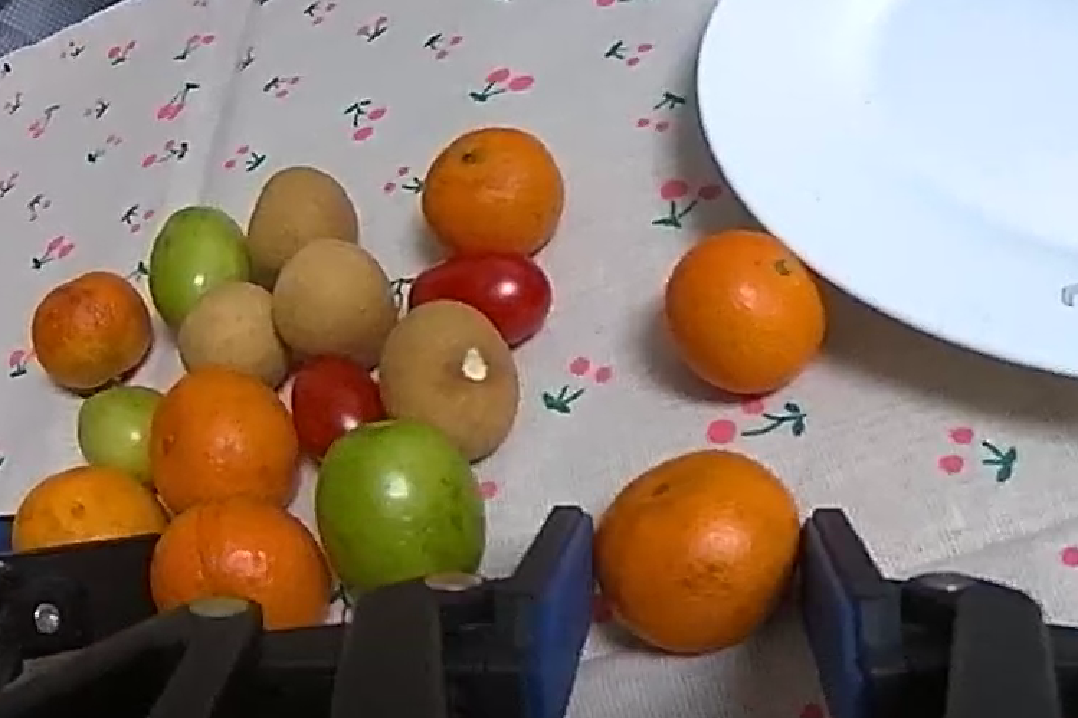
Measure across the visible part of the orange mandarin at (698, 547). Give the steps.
Physical span ≈ 3.1 cm
Opposite edges: (698, 451), (698, 655)
Span in pixels = 655 - 451 = 204 px
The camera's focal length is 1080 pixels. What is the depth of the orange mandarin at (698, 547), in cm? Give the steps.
Distance from the camera = focal length * physical span / span in pixels = 1080 * 3.1 / 204 = 16.4 cm
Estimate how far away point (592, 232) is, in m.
0.24
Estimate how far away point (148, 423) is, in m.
0.21
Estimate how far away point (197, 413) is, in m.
0.19
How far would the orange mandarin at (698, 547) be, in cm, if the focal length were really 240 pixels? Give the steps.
Distance from the camera = focal length * physical span / span in pixels = 240 * 3.1 / 204 = 3.6 cm
